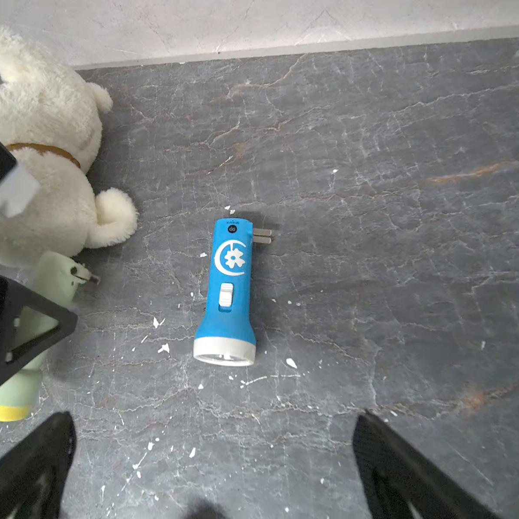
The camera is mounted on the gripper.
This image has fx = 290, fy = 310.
Okay so which is closer to the fingers, the blue flashlight at (228, 291) or the white plush toy at (43, 134)?
For the blue flashlight at (228, 291) versus the white plush toy at (43, 134), the item nearer the tool tip is the blue flashlight.
